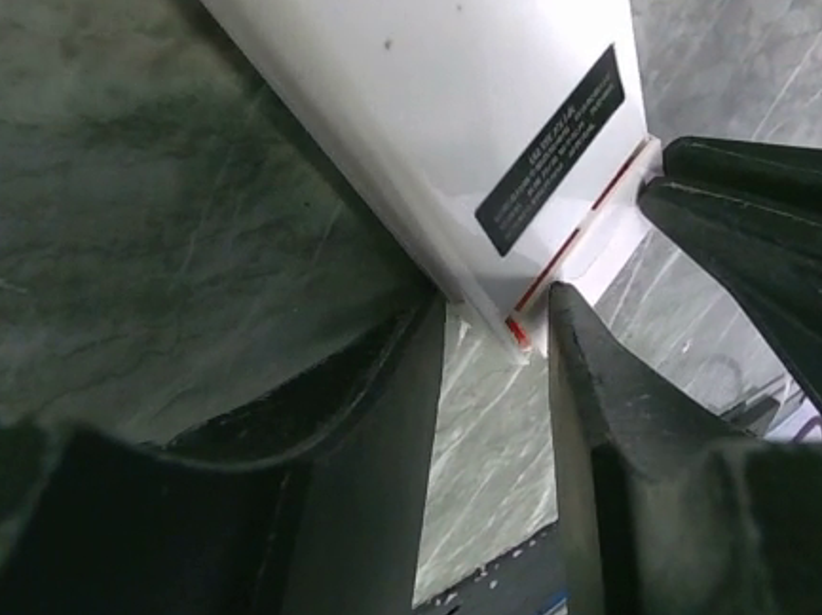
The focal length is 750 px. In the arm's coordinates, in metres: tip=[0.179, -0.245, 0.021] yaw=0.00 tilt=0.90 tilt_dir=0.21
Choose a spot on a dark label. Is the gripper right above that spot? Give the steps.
Dark label: at (536, 173)
Where the gripper would land: (493, 294)
Gap right in the image ~ 0.001 m
Gap up in the image ~ 0.035 m
Image right, in the arm's axes = (cos(yaw), sin(yaw)) = (cos(0.00), sin(0.00)) = (1.000, 0.000)
Image up, in the arm's axes = (-sin(yaw), cos(yaw)) = (0.000, 1.000)
Move = gap right * image right + gap up * image up = 0.001 * (1.000, 0.000) + 0.035 * (0.000, 1.000) = (0.001, 0.035) m
Target = tip + move = (0.179, -0.245) + (0.001, 0.035) = (0.180, -0.210) m
Length of the move = sqrt(0.001**2 + 0.035**2) = 0.035 m
Lined up (within 0.02 m)? 0.035 >= 0.02, so no
